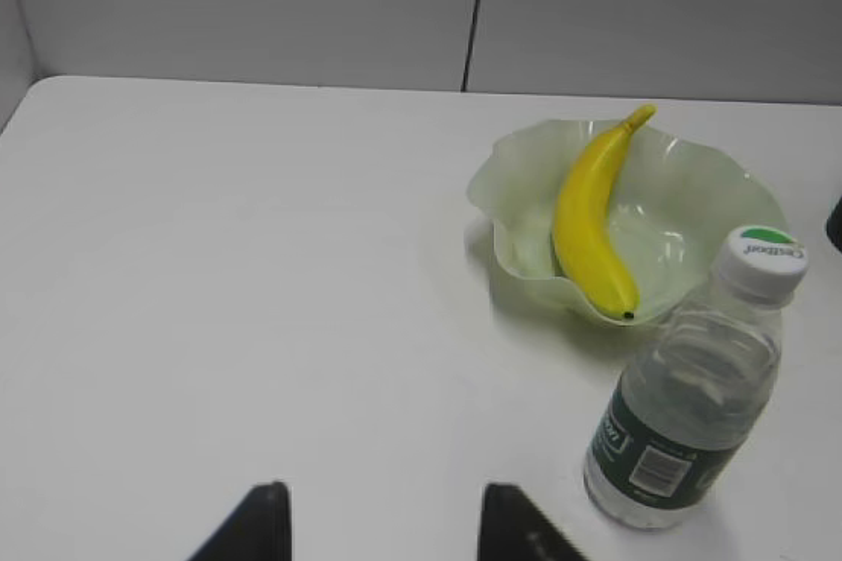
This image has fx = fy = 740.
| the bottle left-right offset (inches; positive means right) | +5.3 |
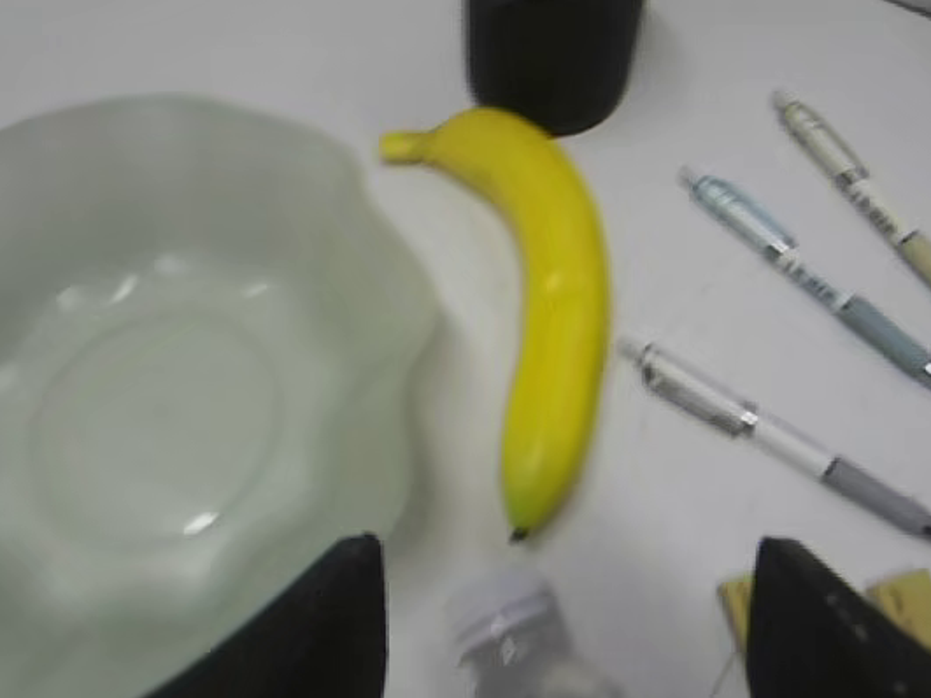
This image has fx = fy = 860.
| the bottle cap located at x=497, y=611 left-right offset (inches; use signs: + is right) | -0.7 |
